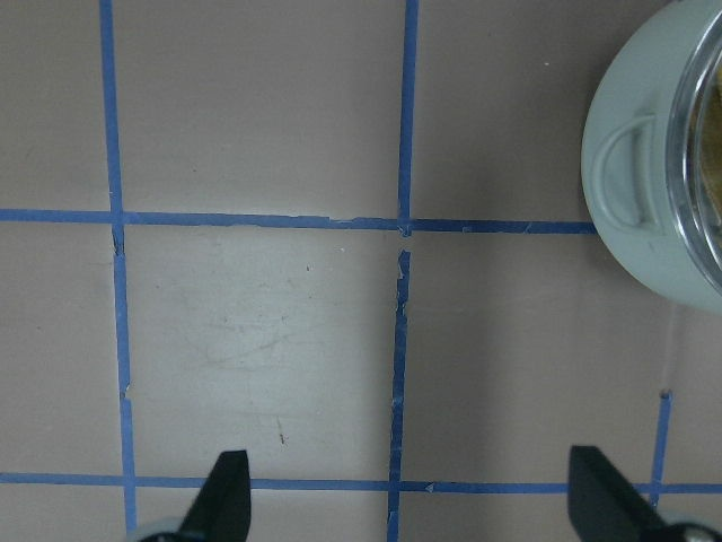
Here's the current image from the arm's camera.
- Estimate the real-world distance between the spot at x=528, y=351 and the spot at x=476, y=80.
Options: 10.4 cm | 23.2 cm | 15.6 cm
- 23.2 cm
- How far into the scene is the spot at x=476, y=80, counting from the camera?
Options: 19.5 cm | 4.3 cm | 9.1 cm | 41.8 cm
- 41.8 cm
- Which is the more distant of the spot at x=596, y=304 and the spot at x=572, y=522?
Options: the spot at x=596, y=304 | the spot at x=572, y=522
- the spot at x=596, y=304
- Depth-wise, which is further back, the spot at x=375, y=477 or the spot at x=280, y=34?
Options: the spot at x=375, y=477 | the spot at x=280, y=34
- the spot at x=375, y=477
